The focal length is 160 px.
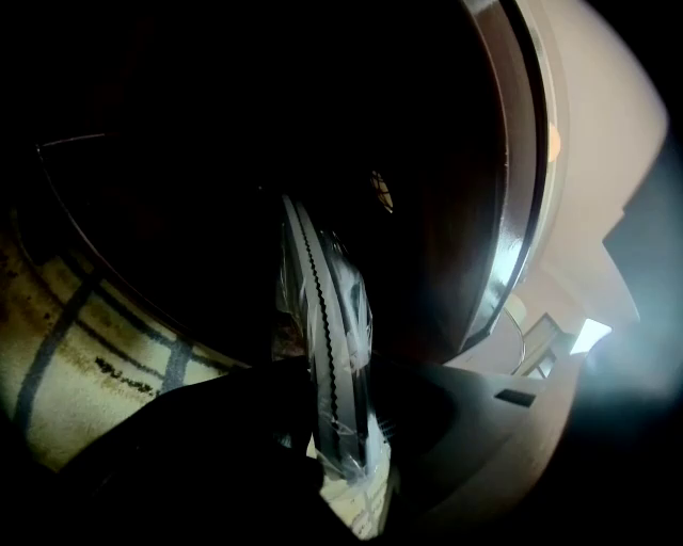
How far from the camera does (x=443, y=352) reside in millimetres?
225

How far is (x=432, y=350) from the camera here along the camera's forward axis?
0.233 m
